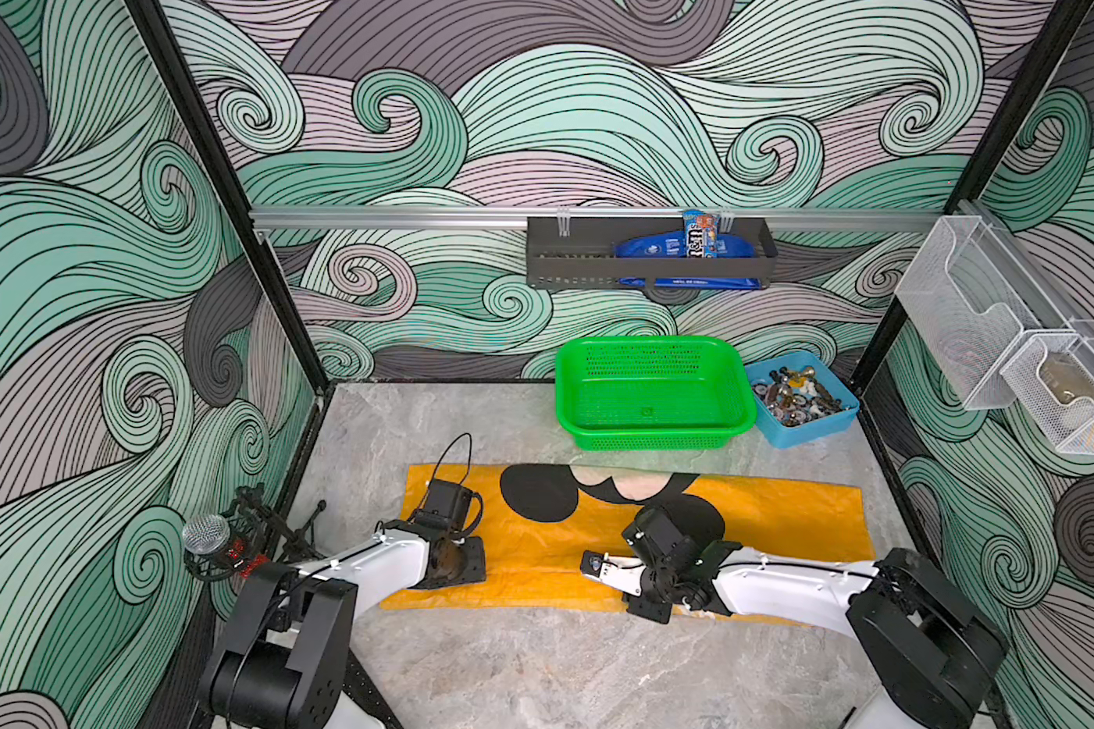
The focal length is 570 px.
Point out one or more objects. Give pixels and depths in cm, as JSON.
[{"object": "blue snack packet", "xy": [701, 236], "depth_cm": 91.5}, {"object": "blue bin of small parts", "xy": [799, 398], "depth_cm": 119.9}]
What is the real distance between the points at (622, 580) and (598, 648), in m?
0.140
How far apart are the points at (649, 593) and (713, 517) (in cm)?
28.8
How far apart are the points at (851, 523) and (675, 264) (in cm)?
54.9
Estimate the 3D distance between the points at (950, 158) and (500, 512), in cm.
93.8
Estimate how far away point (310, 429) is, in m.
1.215
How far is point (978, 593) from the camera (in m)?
0.925
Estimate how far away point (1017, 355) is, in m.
0.729
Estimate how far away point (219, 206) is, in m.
0.931
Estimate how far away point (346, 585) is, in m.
0.485
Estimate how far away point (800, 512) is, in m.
1.021
